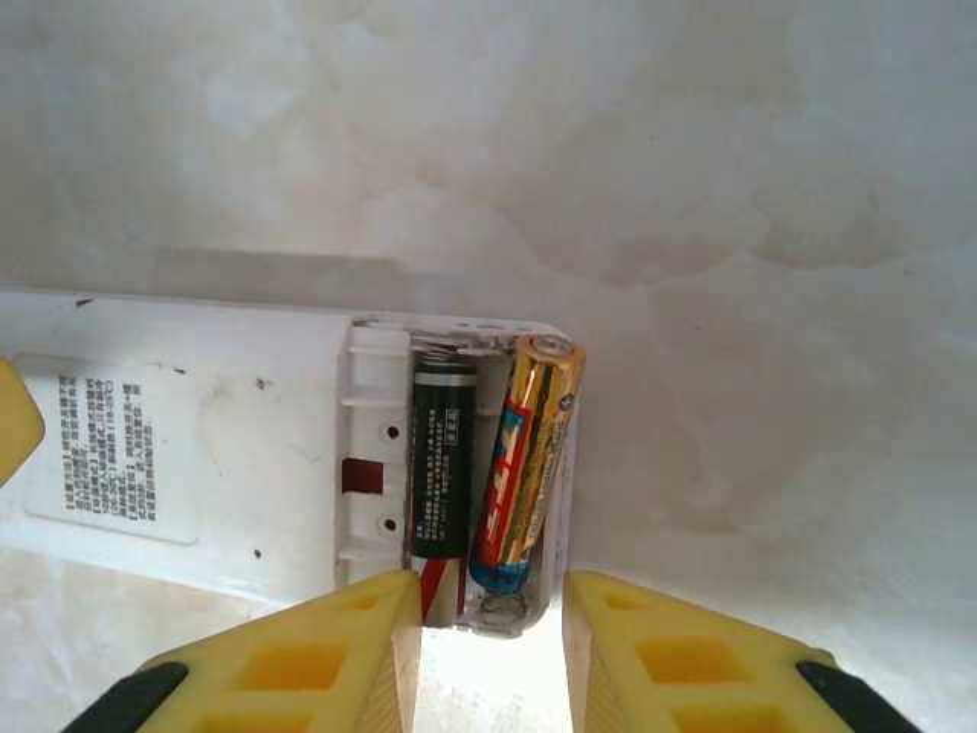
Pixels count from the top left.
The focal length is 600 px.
<question>To stop the battery at 547,367 from being pushed sideways into the label at 116,454, which side of the battery at 547,367 should a stopper go on, right or left, as the camera sees it?</question>
<answer>Left.</answer>
<question>If the battery at 547,367 started tipping sideways toward the label at 116,454, which side of the battery at 547,367, right or left as the camera sees it, would need a brace?</question>
<answer>Left.</answer>
